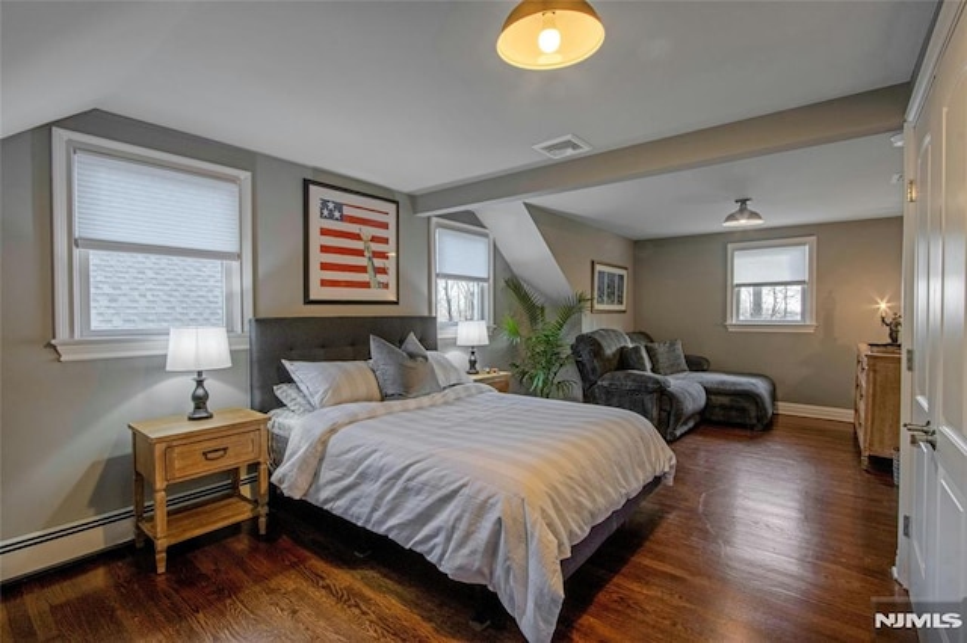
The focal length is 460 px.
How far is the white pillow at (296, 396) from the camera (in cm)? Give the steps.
Edges: (280, 383), (304, 414)
True size ~ 25.1 cm
Apparent size = sqrt((304 - 280)**2 + (414 - 383)**2) = 39 px
Distance from the camera = focal length * true size / apparent size = 460 * 25.1 / 39 = 296.1 cm
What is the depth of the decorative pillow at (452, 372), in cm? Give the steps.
Edges: (433, 350), (449, 387)
True size ~ 31.2 cm
Apparent size = sqrt((449 - 433)**2 + (387 - 350)**2) = 40 px
Distance from the camera = focal length * true size / apparent size = 460 * 31.2 / 40 = 358.8 cm
